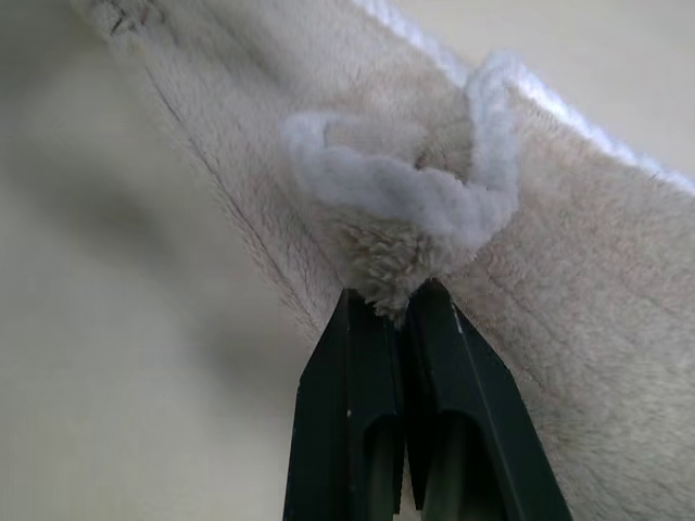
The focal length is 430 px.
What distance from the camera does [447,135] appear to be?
0.105m

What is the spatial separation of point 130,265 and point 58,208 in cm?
3.0

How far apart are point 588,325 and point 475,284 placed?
2.4cm

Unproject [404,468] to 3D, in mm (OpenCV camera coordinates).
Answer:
(10, 33, 68)

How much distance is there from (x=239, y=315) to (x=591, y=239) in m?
0.084

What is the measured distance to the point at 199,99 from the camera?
4.76 inches

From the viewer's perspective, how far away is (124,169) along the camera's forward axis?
12.5 centimetres

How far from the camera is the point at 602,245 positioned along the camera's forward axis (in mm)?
94

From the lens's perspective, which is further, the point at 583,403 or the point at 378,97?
the point at 378,97

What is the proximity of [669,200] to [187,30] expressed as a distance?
5.47 inches

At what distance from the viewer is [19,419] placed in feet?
0.333

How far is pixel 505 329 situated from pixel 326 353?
4.0 centimetres

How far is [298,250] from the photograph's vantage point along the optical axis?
0.100 meters

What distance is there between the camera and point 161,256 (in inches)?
4.64

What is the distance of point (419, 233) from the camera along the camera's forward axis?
0.072m

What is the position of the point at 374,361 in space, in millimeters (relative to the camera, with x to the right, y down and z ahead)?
(5, 15, 65)

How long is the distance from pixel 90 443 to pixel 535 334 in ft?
0.341

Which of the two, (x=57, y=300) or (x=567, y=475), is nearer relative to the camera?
(x=567, y=475)

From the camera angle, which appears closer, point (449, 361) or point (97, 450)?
point (449, 361)

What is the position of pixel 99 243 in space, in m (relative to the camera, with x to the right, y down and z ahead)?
(-0.069, -0.005, 0.121)

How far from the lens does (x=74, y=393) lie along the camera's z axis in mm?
105
